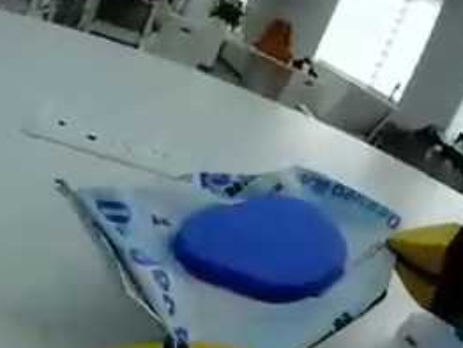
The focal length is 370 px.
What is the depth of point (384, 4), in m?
3.377
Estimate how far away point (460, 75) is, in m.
2.195
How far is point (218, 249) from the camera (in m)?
0.171
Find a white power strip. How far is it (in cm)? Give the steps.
Pixel: (52, 126)
Edge pixels: (34, 120), (185, 168)
Size in pixels = √((185 − 34)² + (168 − 120)²) = 158 px
Actual size ≈ 16.5 cm
Depth = focal length × actual size ÷ size in pixels = 370 × 16.5 ÷ 158 = 38.6 cm
